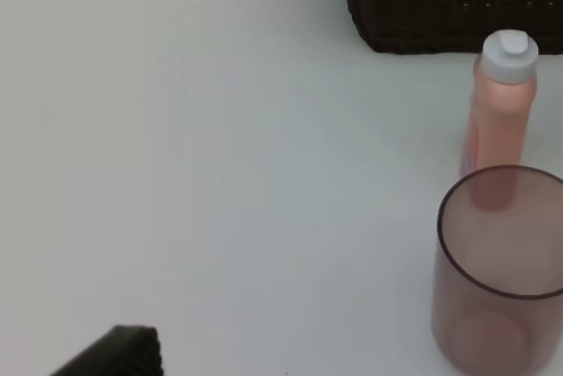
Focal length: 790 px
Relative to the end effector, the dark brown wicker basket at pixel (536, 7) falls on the right.
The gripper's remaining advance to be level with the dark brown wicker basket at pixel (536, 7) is forty-two centimetres.
